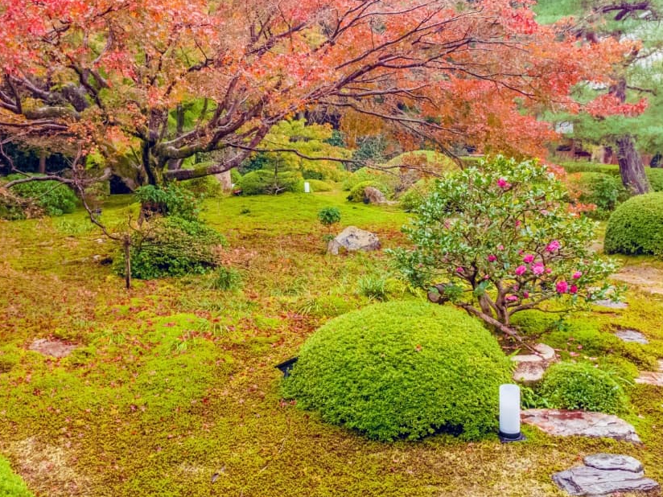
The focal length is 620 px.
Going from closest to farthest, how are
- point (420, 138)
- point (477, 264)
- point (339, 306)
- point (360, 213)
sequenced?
point (477, 264)
point (339, 306)
point (420, 138)
point (360, 213)

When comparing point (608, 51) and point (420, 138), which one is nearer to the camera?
point (608, 51)

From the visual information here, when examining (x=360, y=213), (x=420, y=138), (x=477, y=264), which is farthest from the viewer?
(x=360, y=213)

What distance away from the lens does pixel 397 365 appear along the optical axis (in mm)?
3722

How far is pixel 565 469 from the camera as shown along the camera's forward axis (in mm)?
3321

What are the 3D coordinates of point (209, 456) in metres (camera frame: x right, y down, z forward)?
(-0.68, 1.15, 3.51)

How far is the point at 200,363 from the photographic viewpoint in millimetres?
4744

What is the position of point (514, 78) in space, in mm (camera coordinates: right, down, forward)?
(2427, -2268, 8238)

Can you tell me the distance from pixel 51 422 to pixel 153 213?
443 cm

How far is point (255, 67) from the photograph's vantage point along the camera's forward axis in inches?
267

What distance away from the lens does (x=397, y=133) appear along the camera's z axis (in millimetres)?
9714

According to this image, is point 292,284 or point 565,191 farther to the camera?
point 292,284

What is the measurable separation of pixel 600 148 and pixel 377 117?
11836mm

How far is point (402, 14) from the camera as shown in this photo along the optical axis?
774 centimetres

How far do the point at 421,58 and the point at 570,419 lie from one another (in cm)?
560

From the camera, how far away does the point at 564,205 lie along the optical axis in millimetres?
4894

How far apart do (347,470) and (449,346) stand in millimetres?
989

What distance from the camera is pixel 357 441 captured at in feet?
11.8

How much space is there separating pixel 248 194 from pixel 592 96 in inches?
299

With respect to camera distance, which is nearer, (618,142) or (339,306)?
(339,306)

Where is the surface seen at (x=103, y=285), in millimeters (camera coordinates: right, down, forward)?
(-2567, 405, 6955)

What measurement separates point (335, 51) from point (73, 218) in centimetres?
604

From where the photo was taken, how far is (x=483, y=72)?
8.26 m
